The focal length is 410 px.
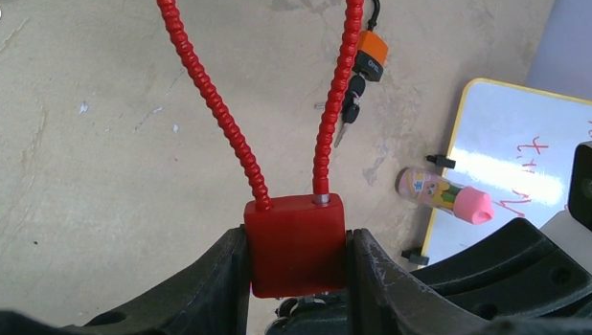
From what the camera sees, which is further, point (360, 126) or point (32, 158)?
point (360, 126)

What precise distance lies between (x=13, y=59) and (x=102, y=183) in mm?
102

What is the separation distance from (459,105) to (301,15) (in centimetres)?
30.5

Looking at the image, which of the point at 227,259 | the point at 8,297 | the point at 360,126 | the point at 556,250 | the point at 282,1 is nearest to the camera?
the point at 227,259

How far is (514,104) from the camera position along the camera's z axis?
1.874ft

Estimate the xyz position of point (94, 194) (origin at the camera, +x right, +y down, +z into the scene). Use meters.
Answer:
(-0.155, 0.021, 0.328)

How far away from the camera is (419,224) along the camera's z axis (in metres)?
0.64

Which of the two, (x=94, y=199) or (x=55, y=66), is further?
(x=94, y=199)

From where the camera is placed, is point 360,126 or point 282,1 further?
point 360,126

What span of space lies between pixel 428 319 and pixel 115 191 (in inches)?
12.41

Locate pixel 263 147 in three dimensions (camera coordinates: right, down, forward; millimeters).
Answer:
(-31, -20, 415)

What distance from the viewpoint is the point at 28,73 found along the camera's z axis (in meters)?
0.28

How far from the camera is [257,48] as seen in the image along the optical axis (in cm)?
38.0

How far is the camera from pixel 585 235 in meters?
0.18

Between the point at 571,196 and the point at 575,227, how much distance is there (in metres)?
0.01

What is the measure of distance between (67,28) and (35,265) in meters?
0.17

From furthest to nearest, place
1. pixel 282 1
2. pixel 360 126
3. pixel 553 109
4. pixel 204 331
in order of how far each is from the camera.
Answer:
1. pixel 553 109
2. pixel 360 126
3. pixel 282 1
4. pixel 204 331

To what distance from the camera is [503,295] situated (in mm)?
160

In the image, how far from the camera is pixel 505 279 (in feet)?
0.54

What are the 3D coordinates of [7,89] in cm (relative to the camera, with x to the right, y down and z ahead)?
(-18.6, -5.0, 27.7)

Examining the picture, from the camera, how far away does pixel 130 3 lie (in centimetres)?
30.6

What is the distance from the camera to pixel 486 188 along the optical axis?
1.921 feet

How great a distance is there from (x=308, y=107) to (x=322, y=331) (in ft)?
1.00
